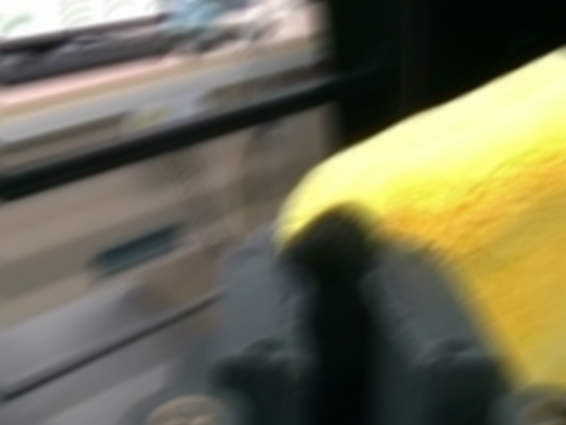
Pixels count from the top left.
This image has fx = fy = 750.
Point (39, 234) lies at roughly 1.39 metres from the camera.
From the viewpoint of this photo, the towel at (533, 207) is 0.13 metres away.
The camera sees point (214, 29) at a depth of 1.77 metres.
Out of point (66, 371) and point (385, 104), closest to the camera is point (385, 104).
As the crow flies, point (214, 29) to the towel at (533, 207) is 1.71 metres.
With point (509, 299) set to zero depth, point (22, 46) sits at 1.46 metres.
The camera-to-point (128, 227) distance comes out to 1.51 metres.
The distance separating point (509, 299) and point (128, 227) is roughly 1.43 metres.
